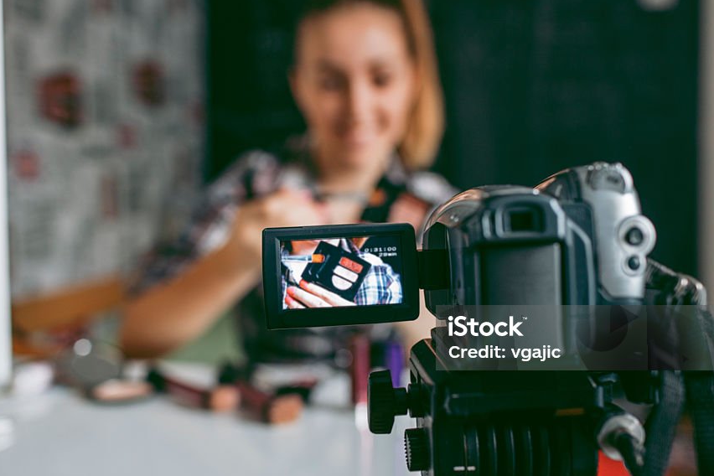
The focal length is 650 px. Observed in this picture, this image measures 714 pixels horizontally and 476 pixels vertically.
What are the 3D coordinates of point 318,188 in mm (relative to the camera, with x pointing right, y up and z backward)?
(-95, 124, -1617)

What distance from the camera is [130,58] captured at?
2.11m

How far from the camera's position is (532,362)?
1.35 ft

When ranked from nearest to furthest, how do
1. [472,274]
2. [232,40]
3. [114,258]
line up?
[472,274], [114,258], [232,40]

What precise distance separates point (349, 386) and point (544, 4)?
189 centimetres

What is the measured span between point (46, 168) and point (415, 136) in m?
0.97

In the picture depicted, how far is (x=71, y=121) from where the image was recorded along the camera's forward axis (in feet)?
5.84

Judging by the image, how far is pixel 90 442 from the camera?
778 millimetres

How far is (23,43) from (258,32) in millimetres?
1130

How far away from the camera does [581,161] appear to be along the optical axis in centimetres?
237

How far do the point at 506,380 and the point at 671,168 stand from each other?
214 centimetres

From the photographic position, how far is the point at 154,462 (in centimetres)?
72

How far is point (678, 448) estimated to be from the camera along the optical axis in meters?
2.09

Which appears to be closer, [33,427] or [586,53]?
[33,427]

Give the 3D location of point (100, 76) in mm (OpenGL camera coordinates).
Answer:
(-763, 479, -1921)

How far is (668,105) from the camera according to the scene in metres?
2.27

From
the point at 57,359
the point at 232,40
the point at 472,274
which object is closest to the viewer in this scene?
the point at 472,274

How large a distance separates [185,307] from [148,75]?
1246 millimetres

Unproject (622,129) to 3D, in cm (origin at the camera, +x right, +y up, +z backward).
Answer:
(94, 39, -231)

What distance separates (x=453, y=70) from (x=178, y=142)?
1069 mm

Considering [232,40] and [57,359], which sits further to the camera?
[232,40]

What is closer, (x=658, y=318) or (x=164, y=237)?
(x=658, y=318)

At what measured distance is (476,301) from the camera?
0.40 m
